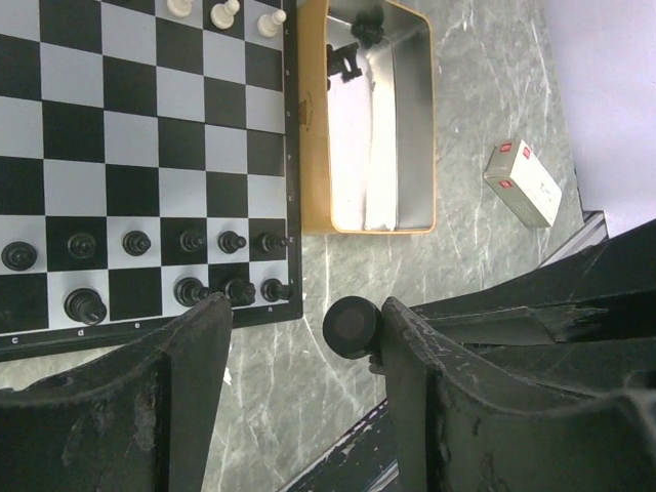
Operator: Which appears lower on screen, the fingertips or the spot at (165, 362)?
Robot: The spot at (165, 362) is lower in the frame.
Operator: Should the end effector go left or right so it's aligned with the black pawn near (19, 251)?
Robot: Left!
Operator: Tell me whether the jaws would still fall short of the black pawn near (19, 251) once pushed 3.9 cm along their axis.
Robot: yes
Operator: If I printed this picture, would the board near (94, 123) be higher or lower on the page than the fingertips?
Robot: The board near (94, 123) is higher in the picture.
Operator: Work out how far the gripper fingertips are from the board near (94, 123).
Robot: The fingertips are 19.2 cm from the board near (94, 123).
